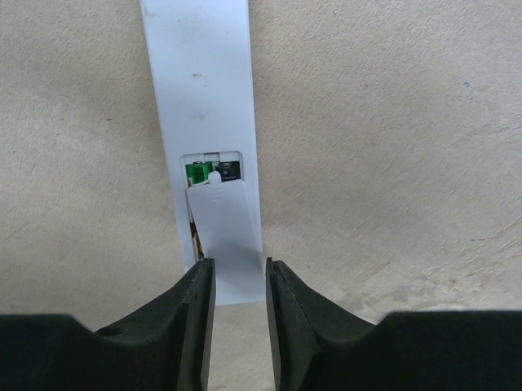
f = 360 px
From the end effector fingertips to the white cover strip @ (224, 224) it is 2 cm.
Ignoring sideways offset, the remote control @ (198, 90) is ahead of the fingertips along the approach axis by 3 cm.
